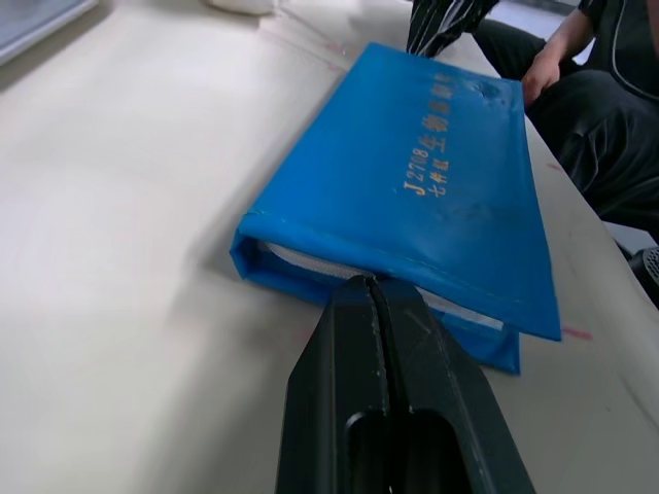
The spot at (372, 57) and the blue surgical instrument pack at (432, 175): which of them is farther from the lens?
the spot at (372, 57)

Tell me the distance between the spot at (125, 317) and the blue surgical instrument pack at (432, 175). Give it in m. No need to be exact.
0.10 m

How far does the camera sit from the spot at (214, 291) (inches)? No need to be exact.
4 in

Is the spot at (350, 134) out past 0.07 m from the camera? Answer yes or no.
yes

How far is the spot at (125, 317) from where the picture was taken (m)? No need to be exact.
0.10 m

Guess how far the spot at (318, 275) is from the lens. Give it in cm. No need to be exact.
11 cm

